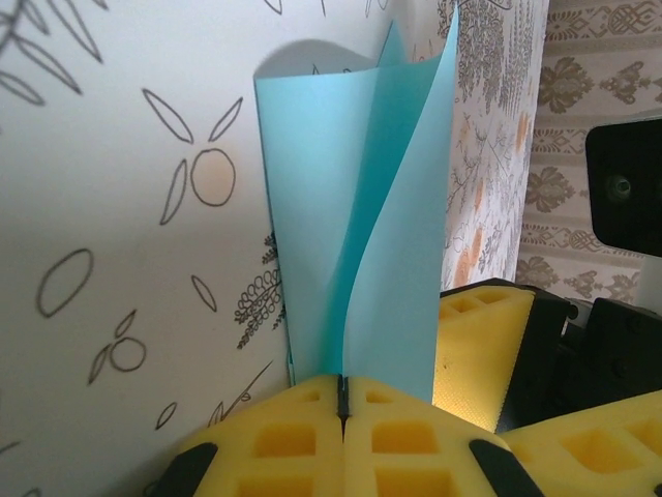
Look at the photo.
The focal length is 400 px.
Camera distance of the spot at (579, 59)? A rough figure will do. Approx. 50 centimeters.
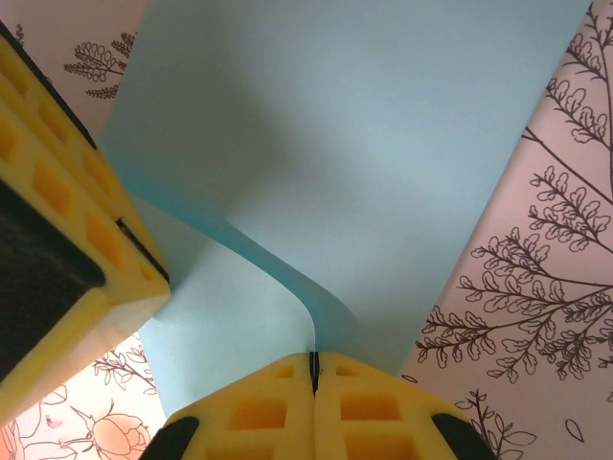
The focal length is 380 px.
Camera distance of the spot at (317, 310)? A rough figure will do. Approx. 9 centimeters.
